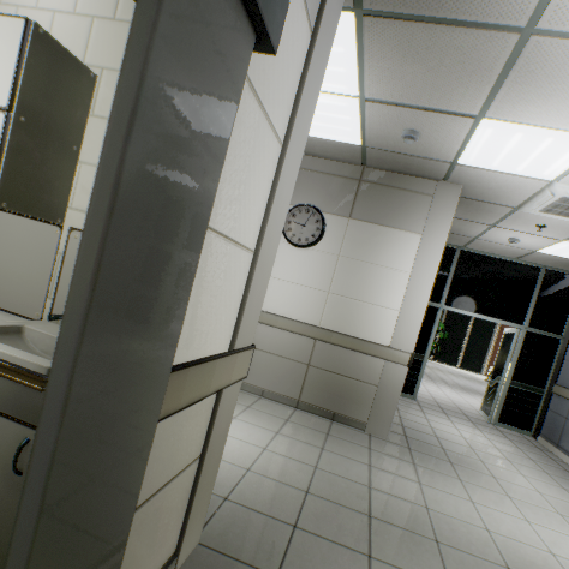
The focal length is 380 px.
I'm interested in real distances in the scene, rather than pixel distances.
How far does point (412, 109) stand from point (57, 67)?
2.75 metres

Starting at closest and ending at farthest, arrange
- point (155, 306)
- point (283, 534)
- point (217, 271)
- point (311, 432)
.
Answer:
point (155, 306)
point (217, 271)
point (283, 534)
point (311, 432)

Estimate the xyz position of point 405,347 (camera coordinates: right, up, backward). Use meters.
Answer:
(1.52, -0.82, -4.79)

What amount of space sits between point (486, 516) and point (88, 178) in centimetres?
407

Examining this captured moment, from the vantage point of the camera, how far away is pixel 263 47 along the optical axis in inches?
45.2

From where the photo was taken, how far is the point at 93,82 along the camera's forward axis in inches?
83.1

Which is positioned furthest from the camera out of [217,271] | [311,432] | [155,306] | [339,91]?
[311,432]

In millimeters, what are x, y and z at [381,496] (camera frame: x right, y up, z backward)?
(828, -1825, -3135)

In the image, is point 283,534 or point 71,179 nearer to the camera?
point 71,179

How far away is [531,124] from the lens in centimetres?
321

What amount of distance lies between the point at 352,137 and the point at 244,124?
3.29 meters

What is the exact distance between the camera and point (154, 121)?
0.79 metres

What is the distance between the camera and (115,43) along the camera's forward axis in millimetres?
2124

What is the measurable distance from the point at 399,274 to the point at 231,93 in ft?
13.7

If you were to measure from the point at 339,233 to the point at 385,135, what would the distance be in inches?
54.3

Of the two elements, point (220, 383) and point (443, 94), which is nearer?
point (220, 383)

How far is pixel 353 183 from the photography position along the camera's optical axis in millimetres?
5127

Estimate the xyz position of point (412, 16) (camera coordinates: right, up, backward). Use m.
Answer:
(0.78, 1.63, -2.51)

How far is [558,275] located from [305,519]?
7.37m

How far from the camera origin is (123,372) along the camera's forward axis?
0.88m

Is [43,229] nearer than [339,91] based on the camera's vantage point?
Yes

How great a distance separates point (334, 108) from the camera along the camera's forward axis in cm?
386

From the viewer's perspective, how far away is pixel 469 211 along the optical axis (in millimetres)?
5672
